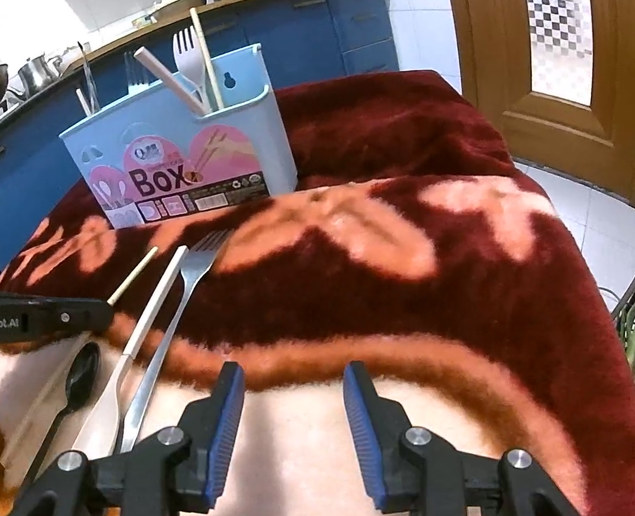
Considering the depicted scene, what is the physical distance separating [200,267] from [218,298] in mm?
29

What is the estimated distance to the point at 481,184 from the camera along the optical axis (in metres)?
0.207

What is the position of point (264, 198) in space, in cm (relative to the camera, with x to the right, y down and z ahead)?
(-3.9, -4.5, 25.4)

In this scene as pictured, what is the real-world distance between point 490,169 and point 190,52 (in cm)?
25.4

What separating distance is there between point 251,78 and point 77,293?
22.1 cm

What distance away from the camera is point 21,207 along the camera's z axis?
54.0cm

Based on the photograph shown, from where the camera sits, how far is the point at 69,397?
0.142m

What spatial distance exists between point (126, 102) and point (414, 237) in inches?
8.59

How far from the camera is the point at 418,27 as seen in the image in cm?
118.4

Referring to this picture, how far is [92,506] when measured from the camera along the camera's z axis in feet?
0.172

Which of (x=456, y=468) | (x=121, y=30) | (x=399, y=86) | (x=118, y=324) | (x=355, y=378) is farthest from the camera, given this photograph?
(x=121, y=30)

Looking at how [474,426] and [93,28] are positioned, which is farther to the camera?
[93,28]

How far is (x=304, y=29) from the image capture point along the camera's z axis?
0.942 meters

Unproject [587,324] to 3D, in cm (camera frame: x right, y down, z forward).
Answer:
(12.5, 2.7, 12.1)

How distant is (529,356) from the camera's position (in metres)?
0.120

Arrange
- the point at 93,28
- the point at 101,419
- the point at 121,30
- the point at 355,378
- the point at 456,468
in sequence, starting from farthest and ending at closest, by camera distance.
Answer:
the point at 121,30 > the point at 93,28 > the point at 101,419 > the point at 355,378 > the point at 456,468

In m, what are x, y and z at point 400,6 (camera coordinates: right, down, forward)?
(0.371, -1.067, 1.152)

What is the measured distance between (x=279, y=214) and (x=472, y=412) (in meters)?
0.171

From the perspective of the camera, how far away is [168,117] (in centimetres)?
21.7

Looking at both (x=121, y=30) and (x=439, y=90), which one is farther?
(x=121, y=30)

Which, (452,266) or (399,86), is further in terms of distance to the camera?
(399,86)

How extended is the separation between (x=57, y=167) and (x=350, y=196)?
0.702m

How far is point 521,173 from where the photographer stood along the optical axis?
221mm
